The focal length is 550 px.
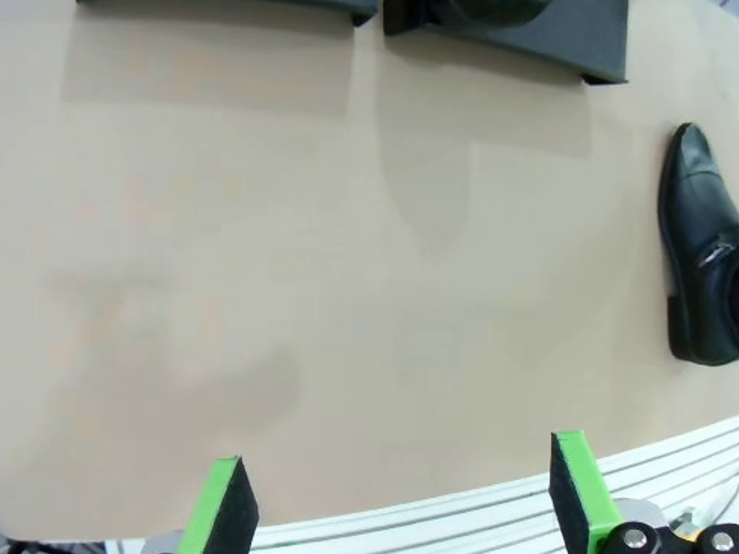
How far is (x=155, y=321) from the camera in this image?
35.7 cm

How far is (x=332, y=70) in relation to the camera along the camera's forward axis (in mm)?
412

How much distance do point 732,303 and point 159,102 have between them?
566mm

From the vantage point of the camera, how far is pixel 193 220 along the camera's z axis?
1.212 ft

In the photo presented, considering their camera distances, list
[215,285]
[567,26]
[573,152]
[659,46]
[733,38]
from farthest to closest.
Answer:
[733,38] → [659,46] → [573,152] → [567,26] → [215,285]

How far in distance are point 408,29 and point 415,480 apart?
358mm

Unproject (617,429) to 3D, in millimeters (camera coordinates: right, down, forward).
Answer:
(250, 152, 499)

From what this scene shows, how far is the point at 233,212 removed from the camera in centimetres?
38.0

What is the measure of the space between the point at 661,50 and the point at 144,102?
1.878 ft

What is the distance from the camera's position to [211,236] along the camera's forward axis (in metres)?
0.37

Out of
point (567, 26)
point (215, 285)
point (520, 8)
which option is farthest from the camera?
point (567, 26)

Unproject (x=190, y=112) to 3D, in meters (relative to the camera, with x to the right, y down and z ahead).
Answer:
(-0.130, -0.119, 0.371)

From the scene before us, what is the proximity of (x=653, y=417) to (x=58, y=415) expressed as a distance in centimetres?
55.8

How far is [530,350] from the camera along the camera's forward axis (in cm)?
46.4

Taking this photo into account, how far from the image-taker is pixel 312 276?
1.307 feet

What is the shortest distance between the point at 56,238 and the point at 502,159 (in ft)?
1.19

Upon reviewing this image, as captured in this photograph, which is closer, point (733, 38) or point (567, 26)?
point (567, 26)

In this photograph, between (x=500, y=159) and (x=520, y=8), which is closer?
(x=520, y=8)

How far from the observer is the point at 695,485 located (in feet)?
2.42

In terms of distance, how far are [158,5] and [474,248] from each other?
12.69 inches

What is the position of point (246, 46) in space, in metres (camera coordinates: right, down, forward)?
(-0.095, -0.177, 0.388)

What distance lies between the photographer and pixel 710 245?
0.48 metres

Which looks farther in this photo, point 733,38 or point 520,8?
point 733,38
